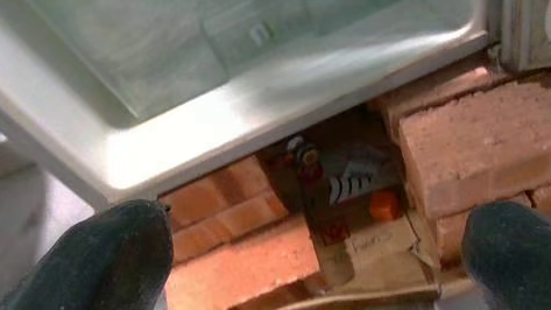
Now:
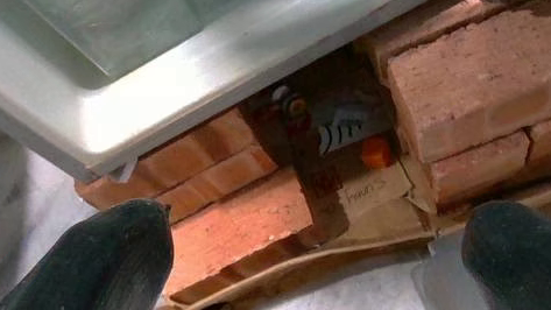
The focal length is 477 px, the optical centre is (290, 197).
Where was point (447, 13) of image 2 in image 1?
[457, 81]
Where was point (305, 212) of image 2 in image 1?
[313, 259]
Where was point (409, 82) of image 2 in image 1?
[419, 141]
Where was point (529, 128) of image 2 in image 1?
[531, 192]
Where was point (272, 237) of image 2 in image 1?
[278, 280]
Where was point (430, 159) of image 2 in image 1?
[435, 214]
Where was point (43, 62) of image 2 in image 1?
[80, 102]
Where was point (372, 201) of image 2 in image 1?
[378, 252]
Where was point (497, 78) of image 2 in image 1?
[501, 143]
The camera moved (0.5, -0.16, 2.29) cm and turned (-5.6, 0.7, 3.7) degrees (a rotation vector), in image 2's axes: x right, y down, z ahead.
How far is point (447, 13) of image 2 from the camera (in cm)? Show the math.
In image 1: (457, 81)
Lens distortion: small
Corrected for the turn = (457, 81) rotated by (5.6, -0.7, -3.7) degrees = (446, 20)
Parallax in y = 20 - 13 = 7 px, too small to triangulate
Estimated depth ≈ 45.3 cm
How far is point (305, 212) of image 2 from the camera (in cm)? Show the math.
In image 1: (313, 259)
Lens distortion: small
Corrected for the turn = (313, 259) rotated by (5.6, -0.7, -3.7) degrees = (309, 211)
Parallax in x = 309 - 305 = 4 px, too small to triangulate
Estimated depth ≈ 57.3 cm
